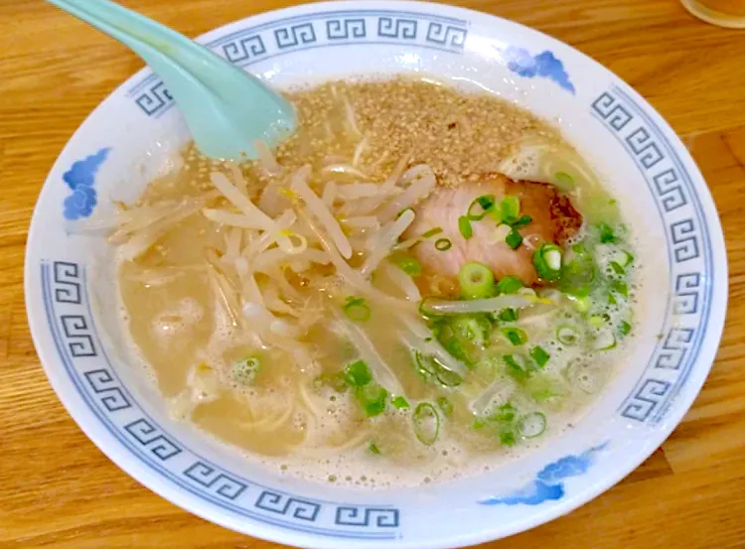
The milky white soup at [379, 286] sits 32 cm from the camera.
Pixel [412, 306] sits 31 cm from the camera.
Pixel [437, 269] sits 32 cm from the camera.
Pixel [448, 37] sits 36 cm from the camera.
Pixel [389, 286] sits 32 cm from the camera.
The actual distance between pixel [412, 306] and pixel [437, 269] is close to 2 cm.
